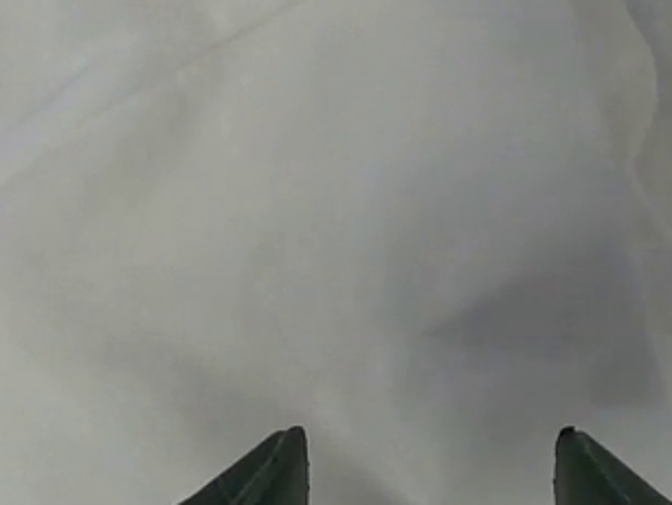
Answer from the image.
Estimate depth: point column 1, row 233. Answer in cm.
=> About 20.4 cm
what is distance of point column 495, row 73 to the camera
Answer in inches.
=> About 6.4 in
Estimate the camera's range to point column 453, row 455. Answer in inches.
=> About 7.5 in
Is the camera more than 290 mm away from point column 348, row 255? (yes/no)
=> No
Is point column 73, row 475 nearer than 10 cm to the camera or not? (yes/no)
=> No
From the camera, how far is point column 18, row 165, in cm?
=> About 19.7 cm
